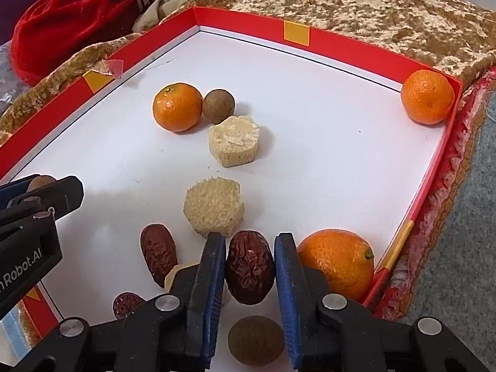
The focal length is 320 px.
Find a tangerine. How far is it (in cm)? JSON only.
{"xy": [177, 105], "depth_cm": 19.4}
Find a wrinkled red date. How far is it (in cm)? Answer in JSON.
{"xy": [248, 270], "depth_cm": 10.9}
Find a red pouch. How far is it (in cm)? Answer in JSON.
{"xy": [97, 7], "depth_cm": 28.2}
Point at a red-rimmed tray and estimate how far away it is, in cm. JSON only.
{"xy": [343, 158], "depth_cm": 17.8}
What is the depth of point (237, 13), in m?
0.27
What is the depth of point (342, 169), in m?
0.17
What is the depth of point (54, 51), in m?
0.27
